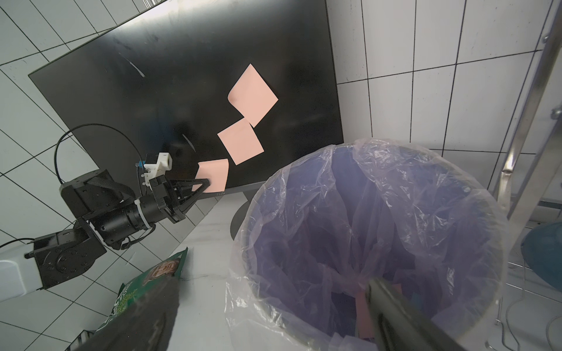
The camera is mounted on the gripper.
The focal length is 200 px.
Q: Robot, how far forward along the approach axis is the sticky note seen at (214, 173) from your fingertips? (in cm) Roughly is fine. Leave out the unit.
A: 32
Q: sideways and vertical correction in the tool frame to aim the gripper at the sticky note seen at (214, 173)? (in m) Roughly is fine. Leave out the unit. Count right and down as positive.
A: [-0.13, 0.10]
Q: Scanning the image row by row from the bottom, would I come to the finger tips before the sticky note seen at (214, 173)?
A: yes
